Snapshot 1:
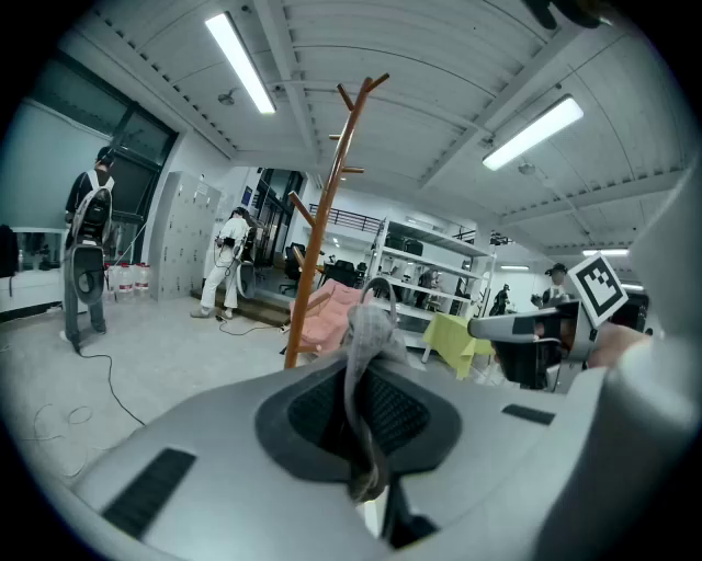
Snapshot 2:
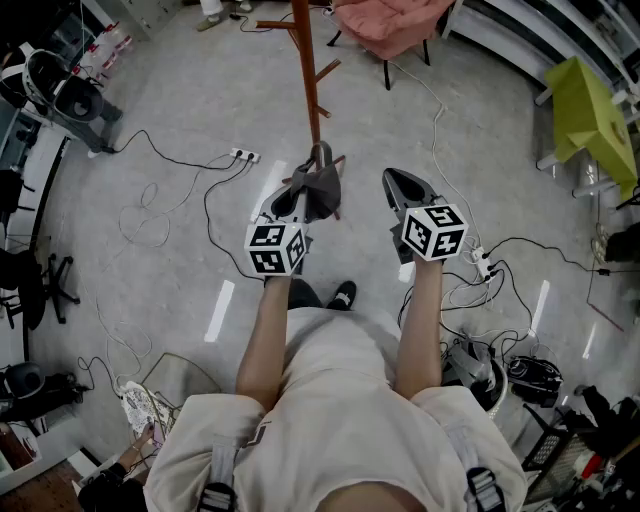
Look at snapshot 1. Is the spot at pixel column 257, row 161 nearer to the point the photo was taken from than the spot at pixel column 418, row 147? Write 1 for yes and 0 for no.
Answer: 0
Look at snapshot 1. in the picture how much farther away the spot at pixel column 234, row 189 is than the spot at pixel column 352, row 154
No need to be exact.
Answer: 0.5 metres.
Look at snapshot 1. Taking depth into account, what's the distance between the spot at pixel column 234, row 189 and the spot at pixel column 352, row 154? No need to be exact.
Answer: 2.4 metres.
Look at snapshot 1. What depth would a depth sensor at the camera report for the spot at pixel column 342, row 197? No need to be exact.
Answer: 5.8 metres.
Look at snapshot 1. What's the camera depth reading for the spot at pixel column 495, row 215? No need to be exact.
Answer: 2.5 metres.
